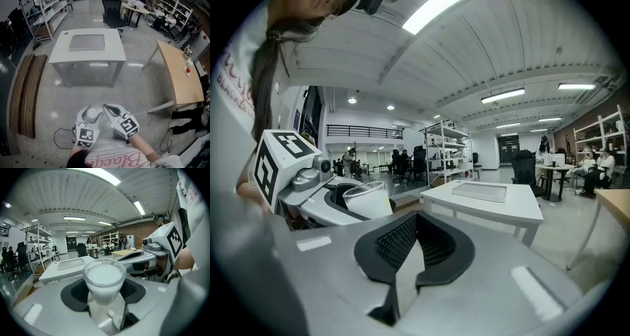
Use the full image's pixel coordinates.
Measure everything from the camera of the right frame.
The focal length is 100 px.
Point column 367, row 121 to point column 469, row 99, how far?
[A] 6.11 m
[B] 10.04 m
[A] 6.11 m
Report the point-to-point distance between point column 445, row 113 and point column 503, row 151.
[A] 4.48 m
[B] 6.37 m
[A] 4.48 m
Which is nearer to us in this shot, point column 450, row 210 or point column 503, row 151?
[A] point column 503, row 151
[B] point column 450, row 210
[B] point column 450, row 210
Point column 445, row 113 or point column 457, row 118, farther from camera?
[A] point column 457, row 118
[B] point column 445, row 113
[A] point column 457, row 118
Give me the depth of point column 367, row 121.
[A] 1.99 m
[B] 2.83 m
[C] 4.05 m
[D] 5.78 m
[D] 5.78 m
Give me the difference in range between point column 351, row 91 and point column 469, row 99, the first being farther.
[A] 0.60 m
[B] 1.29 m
[B] 1.29 m
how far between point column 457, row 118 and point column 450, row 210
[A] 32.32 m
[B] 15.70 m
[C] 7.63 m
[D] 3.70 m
[D] 3.70 m
